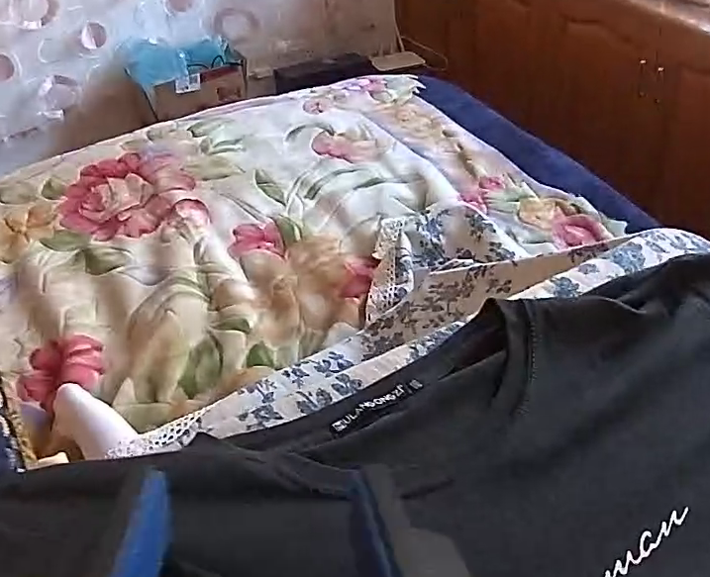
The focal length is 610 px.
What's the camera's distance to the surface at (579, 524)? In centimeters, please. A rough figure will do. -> 29 centimeters
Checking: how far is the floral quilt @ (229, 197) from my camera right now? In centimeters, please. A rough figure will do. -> 103 centimeters
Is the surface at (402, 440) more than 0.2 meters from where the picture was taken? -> yes
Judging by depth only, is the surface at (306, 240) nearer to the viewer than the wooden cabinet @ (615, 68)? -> yes
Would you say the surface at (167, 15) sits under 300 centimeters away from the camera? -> yes
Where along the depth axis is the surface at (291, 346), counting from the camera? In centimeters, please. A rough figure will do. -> 75 centimeters
